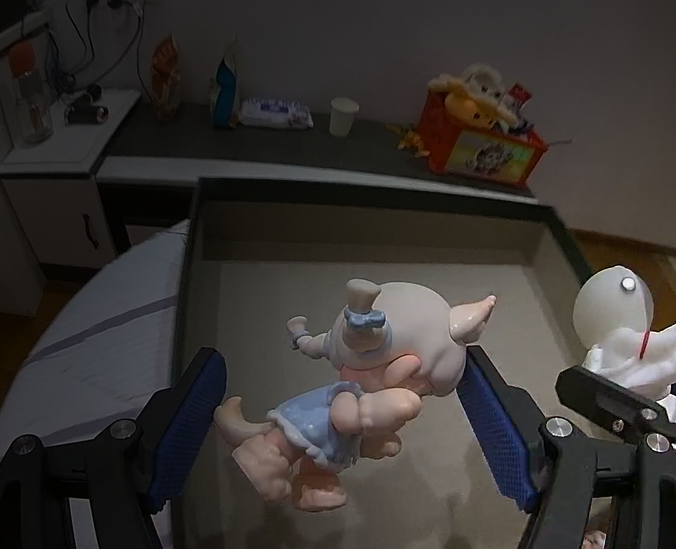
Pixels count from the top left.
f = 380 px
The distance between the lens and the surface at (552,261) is 0.287 m.
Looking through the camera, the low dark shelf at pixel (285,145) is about 0.882 m away.
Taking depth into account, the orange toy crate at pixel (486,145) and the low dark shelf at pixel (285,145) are 0.523 m apart.
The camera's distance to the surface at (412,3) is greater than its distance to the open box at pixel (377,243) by 0.516 m.
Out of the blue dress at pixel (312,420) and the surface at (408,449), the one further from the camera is the surface at (408,449).
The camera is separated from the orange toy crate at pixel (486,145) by 0.895 m.
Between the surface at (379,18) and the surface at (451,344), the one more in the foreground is the surface at (451,344).
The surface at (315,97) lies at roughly 0.997 m from the camera.
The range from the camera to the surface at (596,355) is 0.139 m.
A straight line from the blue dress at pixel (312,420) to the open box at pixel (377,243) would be 0.200 m long.
